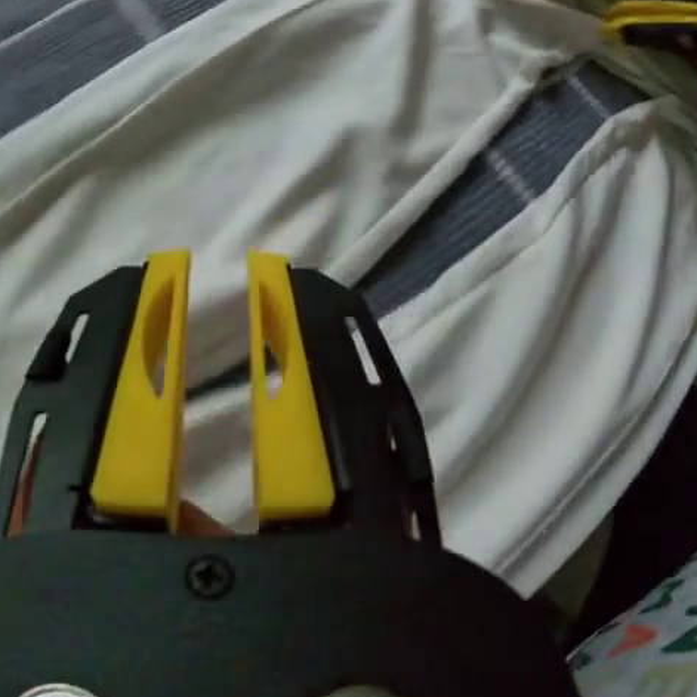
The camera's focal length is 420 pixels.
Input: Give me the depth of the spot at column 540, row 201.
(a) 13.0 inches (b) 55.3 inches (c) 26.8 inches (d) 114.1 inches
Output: a
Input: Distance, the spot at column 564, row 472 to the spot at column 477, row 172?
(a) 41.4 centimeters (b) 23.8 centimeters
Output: b
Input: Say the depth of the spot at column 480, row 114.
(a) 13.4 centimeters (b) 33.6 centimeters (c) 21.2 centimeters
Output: b
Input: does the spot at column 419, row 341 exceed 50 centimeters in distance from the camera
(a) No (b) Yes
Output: a
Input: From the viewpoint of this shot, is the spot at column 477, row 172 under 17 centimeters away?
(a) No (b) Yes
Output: a
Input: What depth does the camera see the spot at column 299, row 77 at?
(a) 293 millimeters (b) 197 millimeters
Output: a
